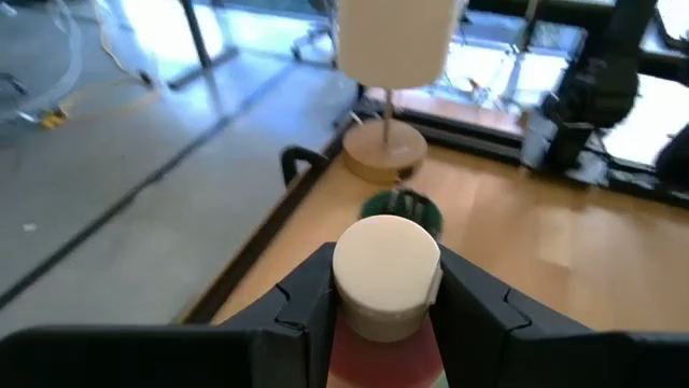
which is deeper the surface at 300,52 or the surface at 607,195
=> the surface at 300,52
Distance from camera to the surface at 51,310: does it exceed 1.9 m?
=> no
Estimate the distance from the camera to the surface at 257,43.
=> around 3.17 m
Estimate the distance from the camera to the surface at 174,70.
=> around 2.74 m
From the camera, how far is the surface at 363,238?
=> around 0.09 m
